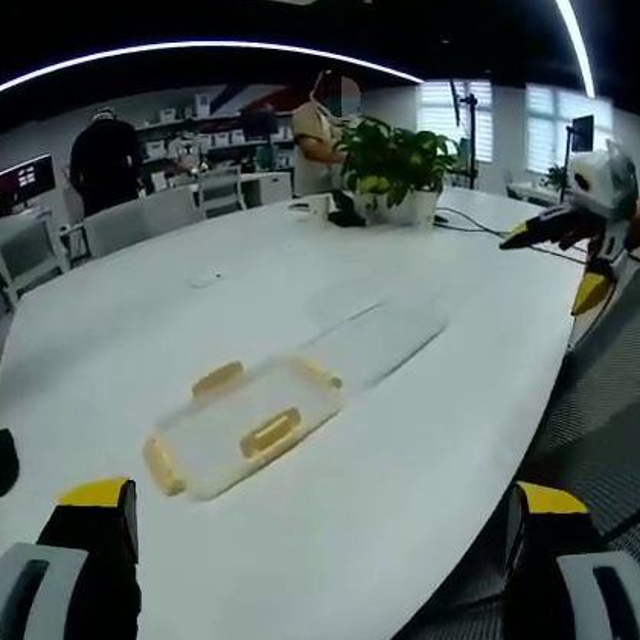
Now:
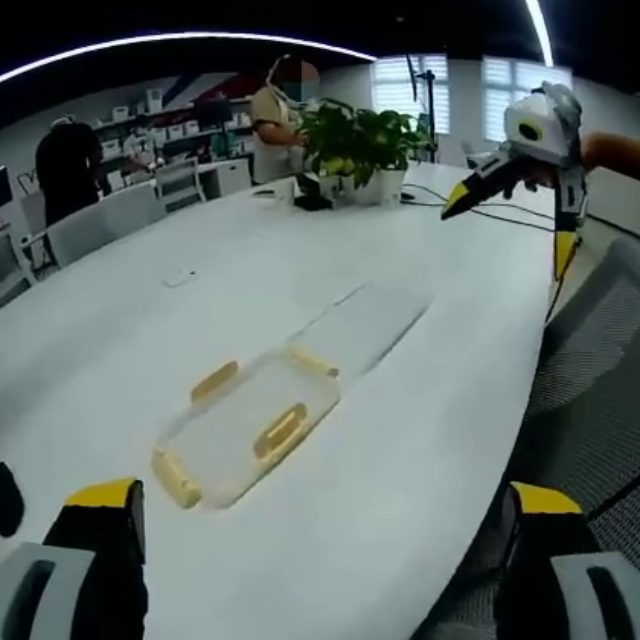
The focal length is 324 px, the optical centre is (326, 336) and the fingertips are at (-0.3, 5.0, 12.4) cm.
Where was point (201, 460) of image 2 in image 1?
[192, 454]
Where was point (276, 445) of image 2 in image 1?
[265, 447]
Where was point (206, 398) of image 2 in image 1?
[207, 395]
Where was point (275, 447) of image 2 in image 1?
[263, 448]
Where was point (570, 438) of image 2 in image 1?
[576, 469]
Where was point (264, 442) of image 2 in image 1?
[251, 442]
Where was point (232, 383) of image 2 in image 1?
[235, 383]
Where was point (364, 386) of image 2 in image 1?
[368, 399]
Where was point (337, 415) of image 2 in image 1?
[336, 423]
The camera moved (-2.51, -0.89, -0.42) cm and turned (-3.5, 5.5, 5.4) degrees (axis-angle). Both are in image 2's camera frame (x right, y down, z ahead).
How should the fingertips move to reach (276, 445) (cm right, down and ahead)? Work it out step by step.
In image 1: (265, 447)
Lens distortion: small
Corrected for the turn = (265, 447) rotated by (3.5, -5.5, -5.4) degrees = (244, 434)
Parallax in x = 244 − 276 = -32 px
Pixels from centre = 244 − 326 = -82 px
Depth = (focal length × move right − pixels from centre × move ahead) / parallax = (324 × (-2.51) − (-82) × (-0.42)) / (-32) = (-813.24 − 34.44) / (-32) = -847.68 / (-32) = 26.5 cm
Right of the camera ≈ -4.3 cm
Down from the camera ≈ 9.4 cm
Offset = (right, down, depth) − fingertips = (-4.3, 9.4, 26.5) − (-0.3, 5.0, 12.4) = (-4.0, 4.4, 14.1) cm
If I closed now, would that point be between the fingertips? no
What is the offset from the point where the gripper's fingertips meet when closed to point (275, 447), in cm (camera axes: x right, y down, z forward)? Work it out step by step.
In image 1: (263, 448)
Lens distortion: small
Corrected for the turn = (263, 448) rotated by (3.5, -5.5, -5.4) degrees = (242, 435)
Parallax in x = 242 − 275 = -33 px
Pixels from centre = 242 − 326 = -84 px
Depth = (focal length × move right − pixels from centre × move ahead) / parallax = (324 × (-2.51) − (-84) × (-0.42)) / (-33) = (-813.24 − 35.28) / (-33) = -848.52 / (-33) = 25.7 cm
Right of the camera ≈ -4.3 cm
Down from the camera ≈ 9.2 cm
Offset = (right, down, depth) − fingertips = (-4.3, 9.2, 25.7) − (-0.3, 5.0, 12.4) = (-4.0, 4.2, 13.3) cm
If I closed now, would that point be between the fingertips? no
